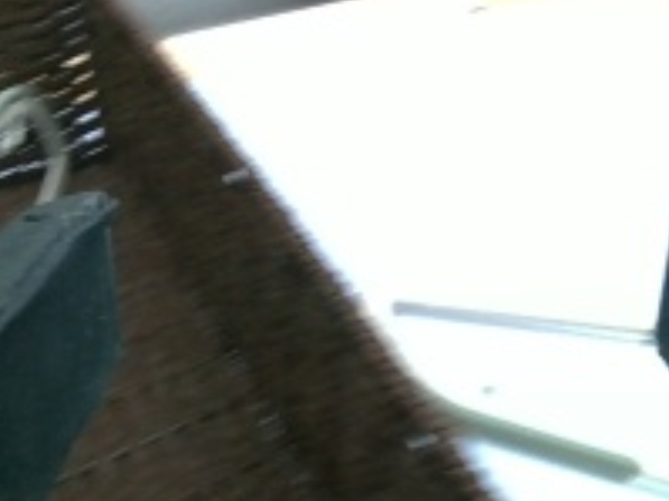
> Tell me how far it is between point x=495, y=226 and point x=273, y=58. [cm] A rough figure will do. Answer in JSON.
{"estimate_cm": 24}
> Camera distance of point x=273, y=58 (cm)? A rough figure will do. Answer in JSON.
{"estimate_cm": 54}
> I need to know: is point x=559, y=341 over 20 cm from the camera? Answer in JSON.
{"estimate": true}
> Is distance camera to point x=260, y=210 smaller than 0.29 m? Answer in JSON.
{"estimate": true}
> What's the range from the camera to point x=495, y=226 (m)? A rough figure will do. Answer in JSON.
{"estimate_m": 0.40}
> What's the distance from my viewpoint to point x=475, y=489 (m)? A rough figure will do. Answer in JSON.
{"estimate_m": 0.15}
